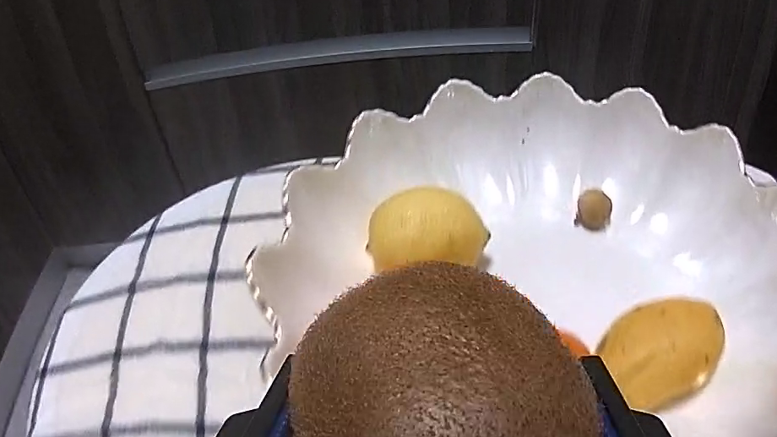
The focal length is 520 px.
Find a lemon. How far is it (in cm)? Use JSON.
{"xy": [417, 224], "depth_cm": 25.7}
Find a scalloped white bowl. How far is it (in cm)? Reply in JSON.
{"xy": [694, 227], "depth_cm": 29.3}
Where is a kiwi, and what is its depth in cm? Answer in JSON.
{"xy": [441, 411], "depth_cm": 7.4}
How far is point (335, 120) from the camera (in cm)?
76.9
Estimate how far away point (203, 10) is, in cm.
62.3
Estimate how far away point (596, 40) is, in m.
0.70
